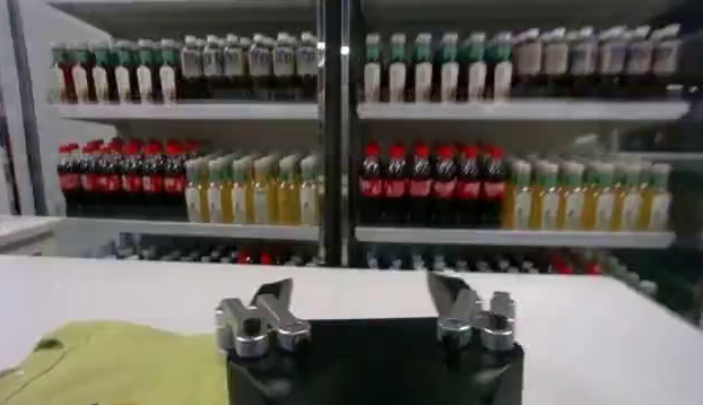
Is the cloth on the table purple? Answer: No, it's yellow-green.
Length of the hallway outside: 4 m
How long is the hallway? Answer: The hallway is 4 m long.
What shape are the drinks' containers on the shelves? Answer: They are roughly cylindrical, with narrower necks.
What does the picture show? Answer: A black gripper with metal parts is over a white table with a yellow-green cloth on it, in front of shelves filled with bottled drinks.
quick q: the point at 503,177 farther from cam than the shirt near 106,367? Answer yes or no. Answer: yes
